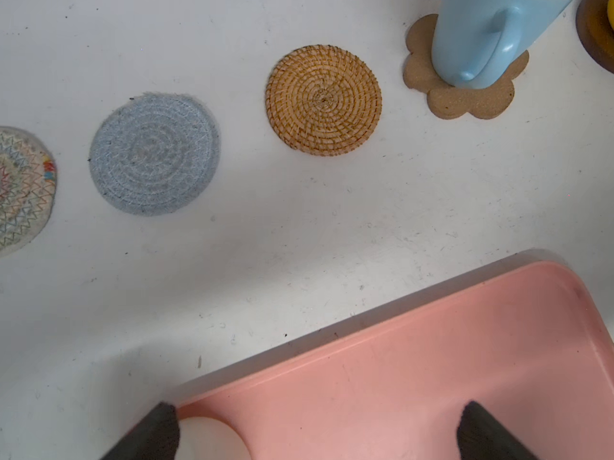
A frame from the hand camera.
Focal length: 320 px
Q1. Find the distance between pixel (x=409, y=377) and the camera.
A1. 247 millimeters.

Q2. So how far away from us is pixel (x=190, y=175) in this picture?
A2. 277 millimeters.

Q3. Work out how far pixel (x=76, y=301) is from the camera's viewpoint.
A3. 256 millimeters.

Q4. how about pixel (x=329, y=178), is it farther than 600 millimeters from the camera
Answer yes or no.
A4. No.

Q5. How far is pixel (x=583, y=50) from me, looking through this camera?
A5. 327 millimeters.

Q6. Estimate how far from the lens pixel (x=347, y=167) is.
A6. 289 millimeters.

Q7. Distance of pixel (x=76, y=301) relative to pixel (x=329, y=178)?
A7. 224 millimeters.

